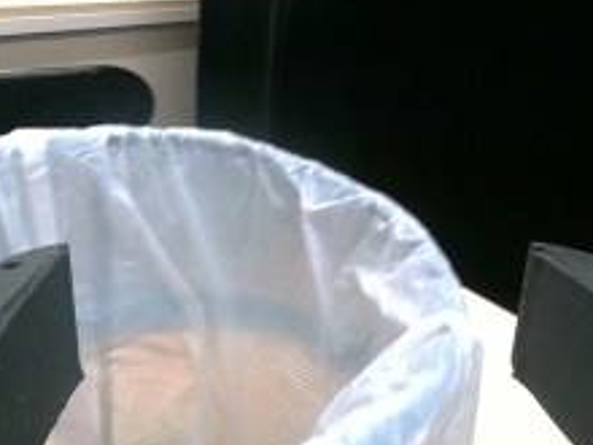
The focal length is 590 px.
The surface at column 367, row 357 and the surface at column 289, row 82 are 1.44 m apart.
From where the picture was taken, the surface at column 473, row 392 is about 0.20 m away.
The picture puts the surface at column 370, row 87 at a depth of 1.52 m.
